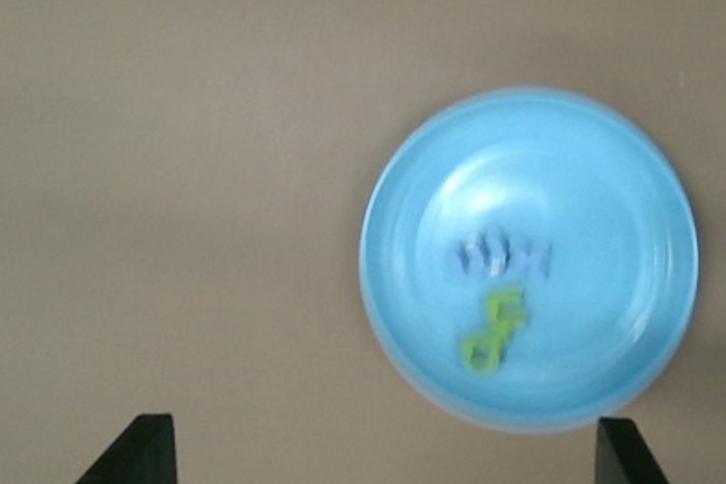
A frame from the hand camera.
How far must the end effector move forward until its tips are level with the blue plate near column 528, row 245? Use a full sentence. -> The along-axis distance from the fingertips to the blue plate near column 528, row 245 works out to 11.0 in.
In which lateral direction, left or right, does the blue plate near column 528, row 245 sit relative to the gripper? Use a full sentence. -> With respect to the fingers, the blue plate near column 528, row 245 is located on the right.
